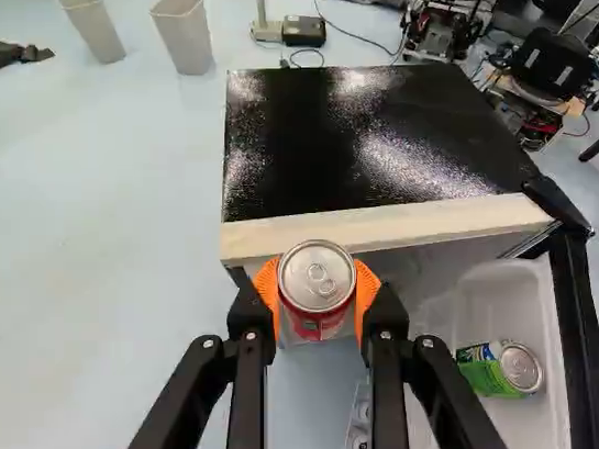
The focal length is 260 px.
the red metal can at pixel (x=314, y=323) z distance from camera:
0.171 m
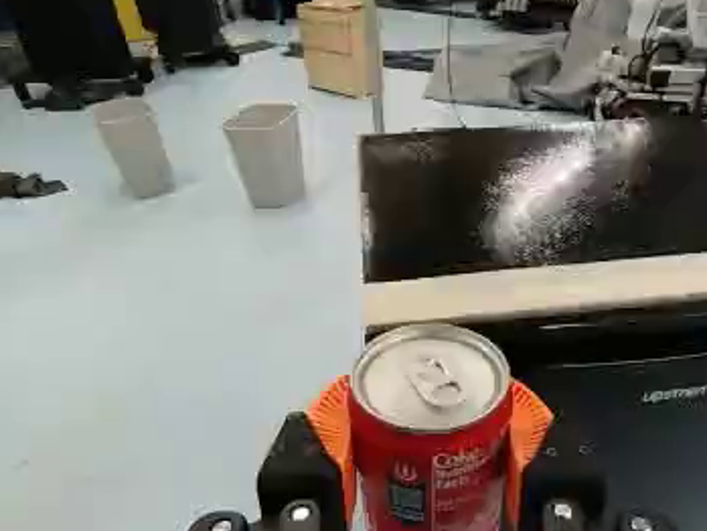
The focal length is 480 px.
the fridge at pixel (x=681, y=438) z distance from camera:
0.357 m
